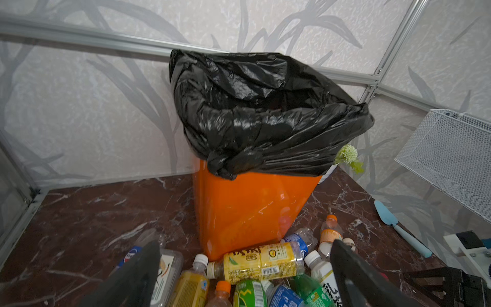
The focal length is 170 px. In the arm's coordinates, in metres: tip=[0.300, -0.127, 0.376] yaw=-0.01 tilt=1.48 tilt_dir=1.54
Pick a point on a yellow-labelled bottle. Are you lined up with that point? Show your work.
Yellow-labelled bottle: at (261, 261)
Spot straight below the gripper: below the image
Error right in the image ≈ 0.094 m
Error up in the image ≈ 0.143 m
Image right, in the arm's axes = (cos(yaw), sin(yaw)) = (cos(-0.01), sin(-0.01)) = (1.000, -0.010)
Image up, in the arm's axes = (-sin(yaw), cos(yaw)) = (0.010, 1.000)
Move = error right × image right + error up × image up = 0.094 × (1.000, -0.010) + 0.143 × (0.010, 1.000) = (0.095, 0.142) m
Target = tip + move = (0.300, -0.127) + (0.095, 0.142) = (0.395, 0.015) m
Distance to move = √(0.095² + 0.142²) = 0.171 m
Lined up (within 0.02 m)? 0.171 ≥ 0.02, so no
